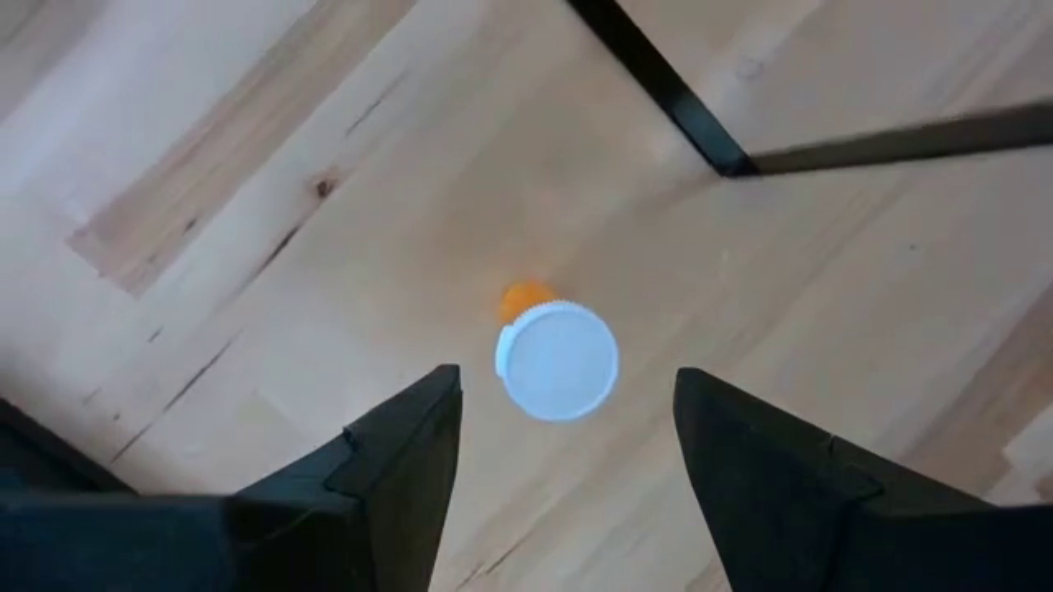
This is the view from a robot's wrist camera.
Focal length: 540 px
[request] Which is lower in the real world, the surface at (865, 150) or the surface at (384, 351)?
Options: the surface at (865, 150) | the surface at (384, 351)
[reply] the surface at (384, 351)
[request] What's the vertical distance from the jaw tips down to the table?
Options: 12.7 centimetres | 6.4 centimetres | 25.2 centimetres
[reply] 6.4 centimetres
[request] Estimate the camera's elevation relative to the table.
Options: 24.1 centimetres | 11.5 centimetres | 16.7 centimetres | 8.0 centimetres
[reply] 16.7 centimetres
